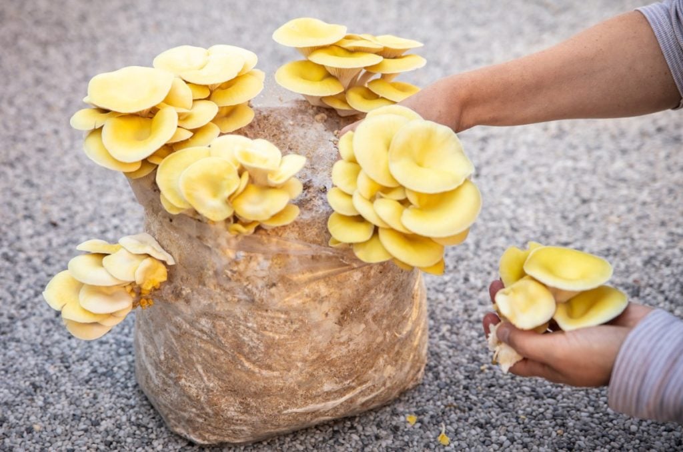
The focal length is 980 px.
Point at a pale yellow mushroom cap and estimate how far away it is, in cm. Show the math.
Pixel: (567, 269)
Endpoints: (524, 262), (611, 275)
Size in pixels = √((611 - 524)² + (275 - 262)²) = 88 px
True size ≈ 8.5 cm
Distance = focal length × true size / size in pixels = 980 × 8.5 / 88 = 94.7 cm
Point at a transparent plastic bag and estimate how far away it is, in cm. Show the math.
Pixel: (273, 313)
Endpoints: (213, 441), (341, 124)
Size in pixels = √((341 - 213)² + (441 - 124)²) = 342 px
True size ≈ 38.3 cm
Distance = focal length × true size / size in pixels = 980 × 38.3 / 342 = 109.7 cm
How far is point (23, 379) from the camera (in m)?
1.291
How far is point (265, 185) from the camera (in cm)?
96.0
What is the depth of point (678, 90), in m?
1.129
